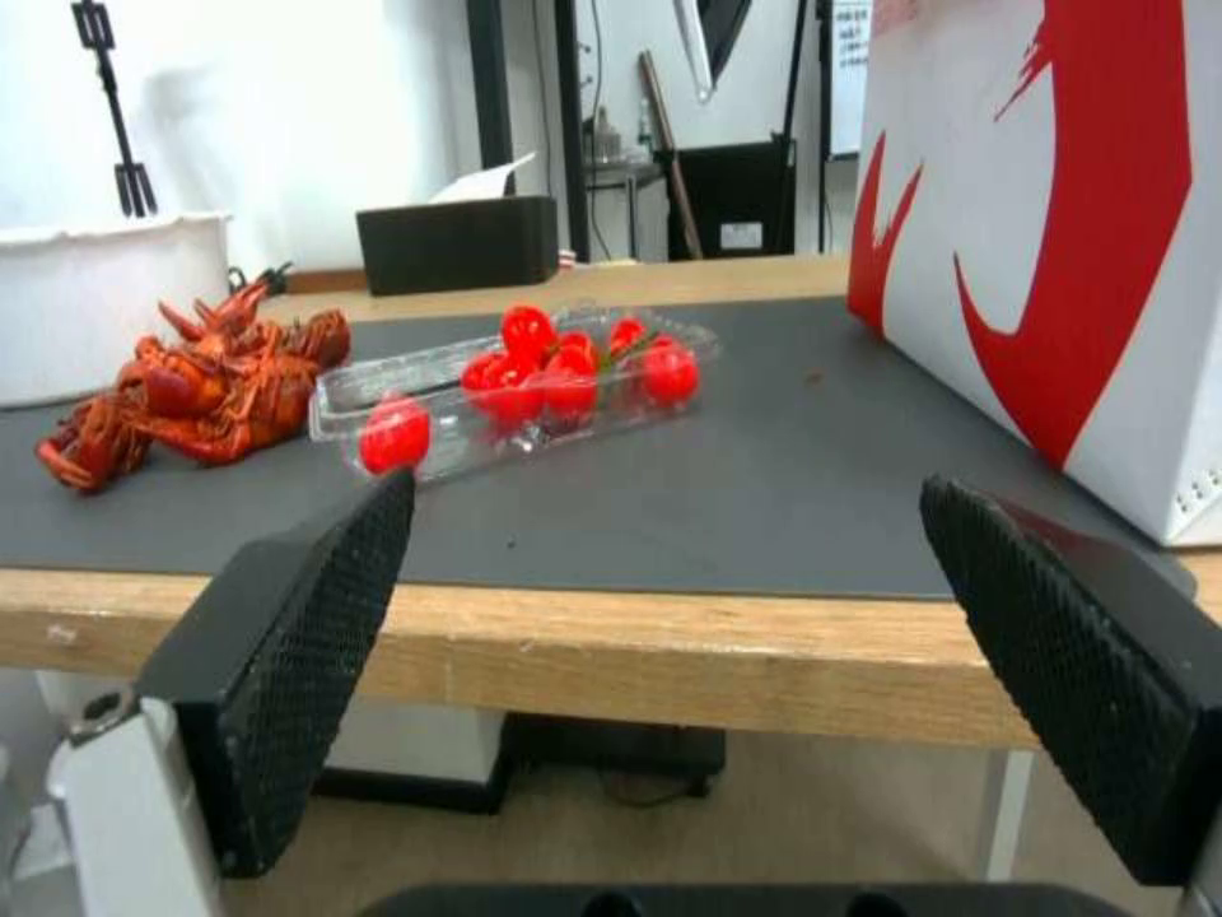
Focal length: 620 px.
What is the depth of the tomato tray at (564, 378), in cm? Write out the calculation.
Real size ≈ 20.5 cm
Edges: (315, 441), (716, 340)
Size in pixels = sqrt((716 - 315)^2 + (441 - 340)^2) = 414 px
Depth = focal length * real size / size in pixels = 620 * 20.5 / 414 = 30.7 cm
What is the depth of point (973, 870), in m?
0.97
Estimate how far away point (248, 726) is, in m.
0.07
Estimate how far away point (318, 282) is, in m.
0.88
